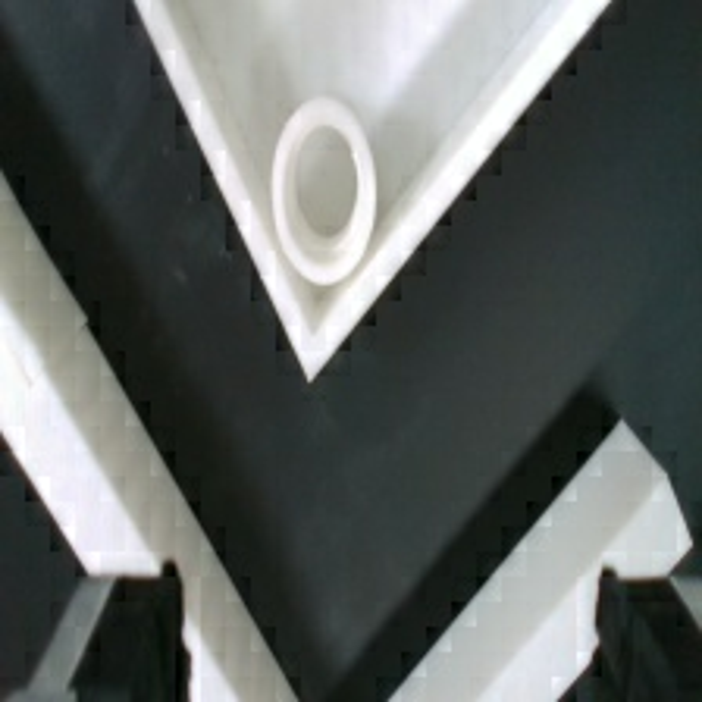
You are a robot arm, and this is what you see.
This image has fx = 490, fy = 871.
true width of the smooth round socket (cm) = 3.2
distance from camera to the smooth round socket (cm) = 16.1
